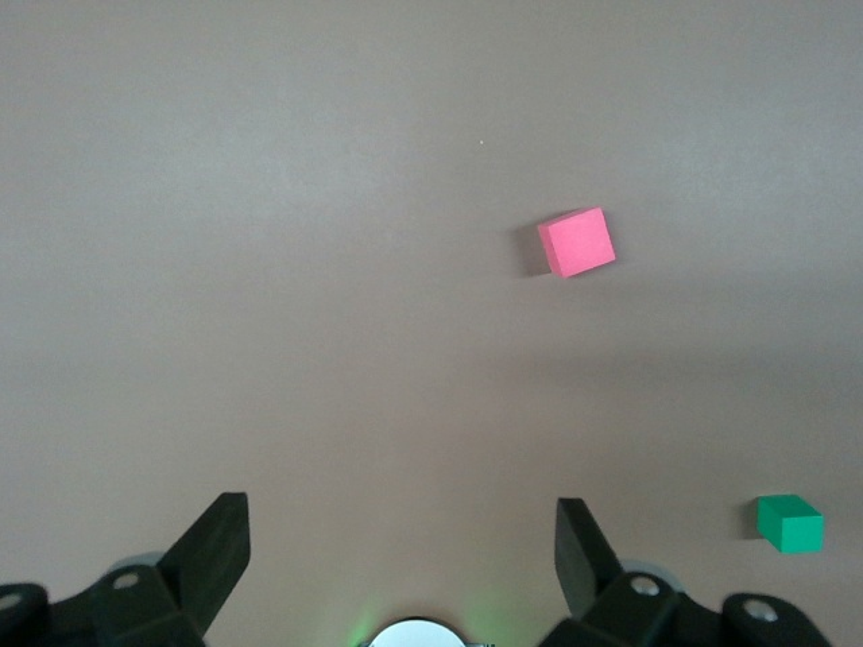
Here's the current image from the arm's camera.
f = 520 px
Is the pink cube at (576,241) too wide for a parallel gripper with a 6.4 in stroke? No
Along the horizontal axis of the image, is the pink cube at (576,241) left or right of the green cube at (789,522)? Left
Is the green cube at (789,522) located up or down from the pink cube at (576,241), as seen in the picture? Down
